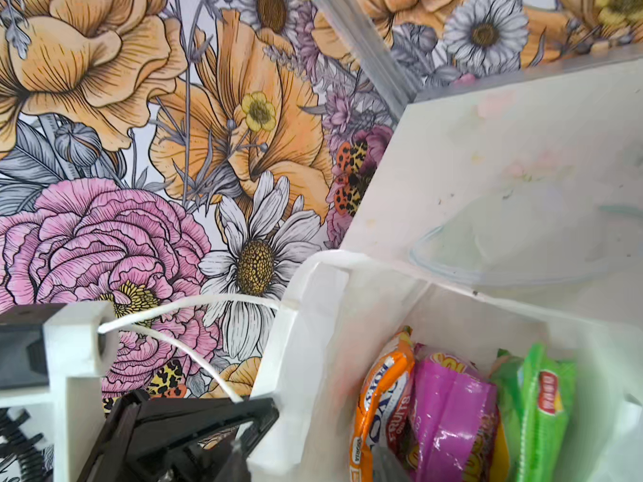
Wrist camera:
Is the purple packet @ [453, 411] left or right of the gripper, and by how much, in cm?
11.1 cm to the right
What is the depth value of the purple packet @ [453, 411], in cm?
approximately 24.2 cm
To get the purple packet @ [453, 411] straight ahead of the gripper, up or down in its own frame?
down
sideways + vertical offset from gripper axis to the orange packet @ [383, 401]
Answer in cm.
6.4 cm to the right and 11.3 cm down
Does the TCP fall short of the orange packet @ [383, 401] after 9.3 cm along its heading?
yes
